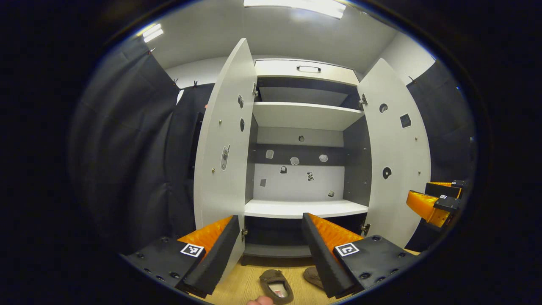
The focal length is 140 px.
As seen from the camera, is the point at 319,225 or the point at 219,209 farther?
the point at 219,209

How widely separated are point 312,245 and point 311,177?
2.171 feet

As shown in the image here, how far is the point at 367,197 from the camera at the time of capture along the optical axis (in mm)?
435

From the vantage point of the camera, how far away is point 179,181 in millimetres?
936

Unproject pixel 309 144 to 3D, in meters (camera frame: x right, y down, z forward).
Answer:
(0.221, -0.063, 0.749)

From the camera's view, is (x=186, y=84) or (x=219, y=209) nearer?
(x=219, y=209)

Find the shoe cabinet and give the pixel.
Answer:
(305, 208)

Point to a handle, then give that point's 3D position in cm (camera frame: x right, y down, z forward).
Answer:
(308, 68), at (19.6, -50.2, 55.0)

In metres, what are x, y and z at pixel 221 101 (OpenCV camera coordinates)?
(-0.102, -0.125, 0.252)

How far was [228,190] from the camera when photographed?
1.004 ft

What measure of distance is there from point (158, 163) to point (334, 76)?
131.7 cm

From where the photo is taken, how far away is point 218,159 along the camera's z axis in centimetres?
25.7

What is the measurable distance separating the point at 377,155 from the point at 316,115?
1.137ft

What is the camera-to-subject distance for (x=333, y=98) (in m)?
0.685

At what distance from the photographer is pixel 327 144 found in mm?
742

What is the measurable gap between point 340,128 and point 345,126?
0.050 metres

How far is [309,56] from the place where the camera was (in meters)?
1.552

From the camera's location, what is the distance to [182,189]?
0.950 metres

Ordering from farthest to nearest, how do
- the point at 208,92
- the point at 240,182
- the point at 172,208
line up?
the point at 208,92, the point at 172,208, the point at 240,182
